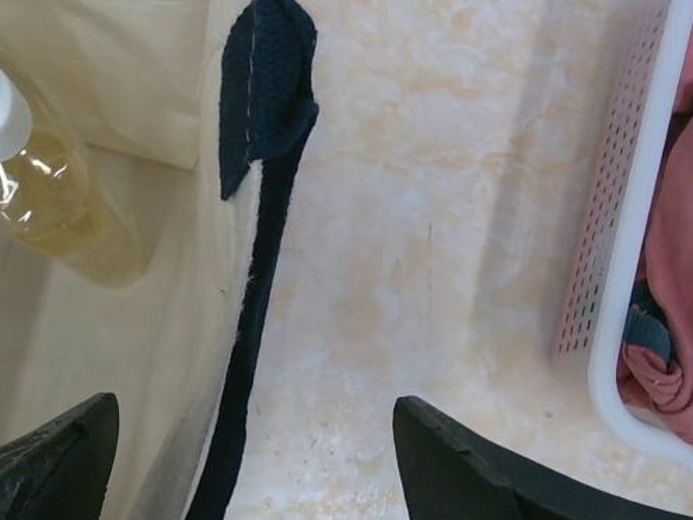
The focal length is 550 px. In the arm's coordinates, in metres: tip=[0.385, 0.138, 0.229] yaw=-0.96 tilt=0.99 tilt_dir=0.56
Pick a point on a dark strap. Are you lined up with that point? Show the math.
Dark strap: at (268, 108)
Going straight down, the gripper lands at: (234, 394)
Gap right in the image ≈ -0.001 m
Gap up in the image ≈ 0.061 m
Image right, in the arm's axes = (cos(yaw), sin(yaw)) = (cos(-0.96), sin(-0.96)) = (0.574, -0.819)
Image up, in the arm's axes = (-sin(yaw), cos(yaw)) = (0.819, 0.574)
Move = gap right * image right + gap up * image up = -0.001 * (0.574, -0.819) + 0.061 * (0.819, 0.574) = (0.049, 0.036) m
Target = tip + move = (0.385, 0.138) + (0.049, 0.036) = (0.434, 0.174) m
Length of the move = sqrt(0.049^2 + 0.036^2) = 0.061 m
Lined up (within 0.02 m)? 0.061 >= 0.02, so no
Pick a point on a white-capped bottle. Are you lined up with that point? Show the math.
White-capped bottle: at (23, 157)
Going straight down, the gripper lands at: (234, 394)
Gap right in the image ≈ -0.083 m
Gap up in the image ≈ 0.087 m
Image right, in the arm's axes = (cos(yaw), sin(yaw)) = (cos(-0.96), sin(-0.96)) = (0.574, -0.819)
Image up, in the arm's axes = (-sin(yaw), cos(yaw)) = (0.819, 0.574)
Move = gap right * image right + gap up * image up = -0.083 * (0.574, -0.819) + 0.087 * (0.819, 0.574) = (0.024, 0.118) m
Target = tip + move = (0.385, 0.138) + (0.024, 0.118) = (0.409, 0.256) m
Length of the move = sqrt(0.024^2 + 0.118^2) = 0.120 m
Lined up (within 0.02 m)? 0.120 >= 0.02, so no
